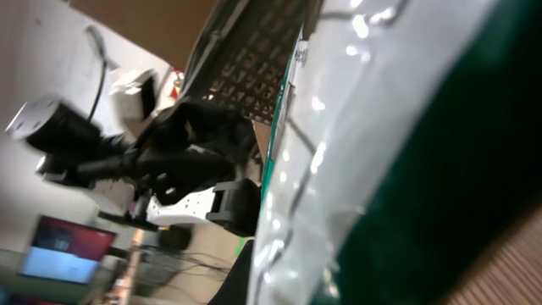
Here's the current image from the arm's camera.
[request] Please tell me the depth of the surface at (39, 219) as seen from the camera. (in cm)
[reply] Approx. 130.1cm.
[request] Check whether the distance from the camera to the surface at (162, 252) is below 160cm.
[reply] No.
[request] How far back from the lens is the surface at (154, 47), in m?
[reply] Approx. 0.855m.
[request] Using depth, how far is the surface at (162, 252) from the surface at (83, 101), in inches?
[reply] Approx. 59.9in.
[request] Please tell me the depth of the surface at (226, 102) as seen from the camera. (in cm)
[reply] Approx. 52.9cm.
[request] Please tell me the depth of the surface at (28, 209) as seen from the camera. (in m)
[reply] Approx. 2.537m.
